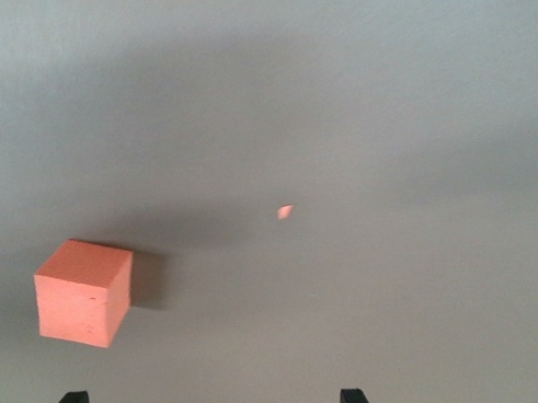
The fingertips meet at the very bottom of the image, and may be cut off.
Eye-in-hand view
<question>what sideways move puts the gripper in line with the tiny orange crumb @ column 285, row 211?</question>
<answer>right by 0.046 m</answer>
<question>What is the current distance between the fingertips and the orange block @ column 82, row 294?</question>
<answer>0.201 m</answer>
<question>What is the up/down distance the TCP must travel in the tool frame to align with the tiny orange crumb @ column 285, row 211?</question>
<answer>up by 0.063 m</answer>
